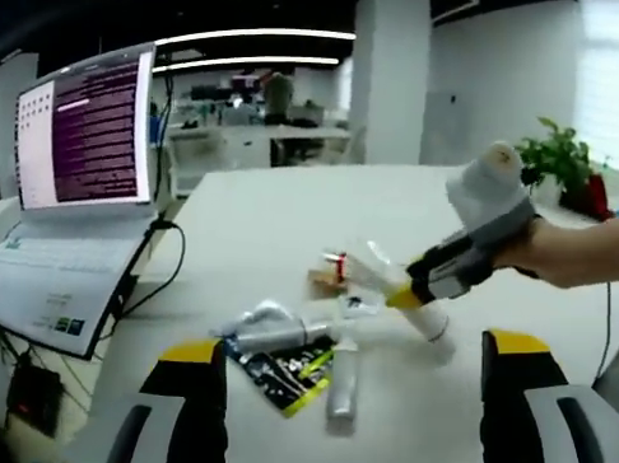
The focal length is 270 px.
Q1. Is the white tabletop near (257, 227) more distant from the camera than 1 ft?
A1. Yes

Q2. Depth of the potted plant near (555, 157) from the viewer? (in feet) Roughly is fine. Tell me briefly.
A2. Depth: 2 ft.

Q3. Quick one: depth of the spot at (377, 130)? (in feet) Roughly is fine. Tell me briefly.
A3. It's 9 ft away.

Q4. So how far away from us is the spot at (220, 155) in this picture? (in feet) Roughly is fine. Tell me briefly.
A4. Looks like 6 ft.

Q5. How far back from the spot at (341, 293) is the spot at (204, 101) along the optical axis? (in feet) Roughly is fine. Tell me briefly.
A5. Around 15 ft, I think.

